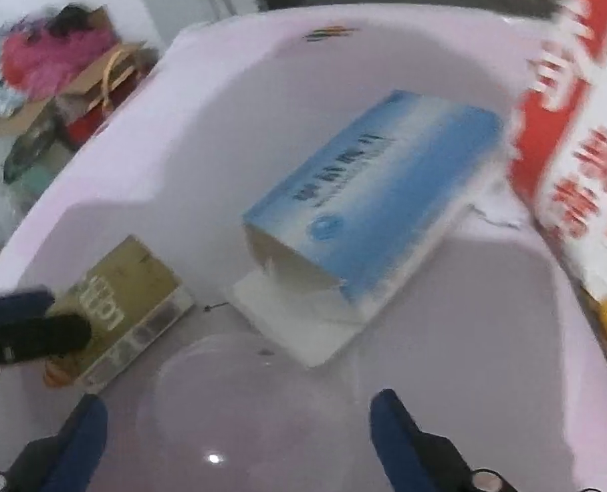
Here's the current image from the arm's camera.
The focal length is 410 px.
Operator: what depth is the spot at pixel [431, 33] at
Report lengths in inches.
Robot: 15.7in
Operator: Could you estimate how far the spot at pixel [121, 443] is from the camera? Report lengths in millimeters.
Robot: 184mm
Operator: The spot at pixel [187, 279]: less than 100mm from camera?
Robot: No
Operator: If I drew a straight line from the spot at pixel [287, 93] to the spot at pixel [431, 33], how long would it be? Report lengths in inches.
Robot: 7.3in
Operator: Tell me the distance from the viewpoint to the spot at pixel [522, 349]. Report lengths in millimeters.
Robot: 178mm
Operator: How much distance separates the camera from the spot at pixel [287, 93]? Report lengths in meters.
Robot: 0.370m
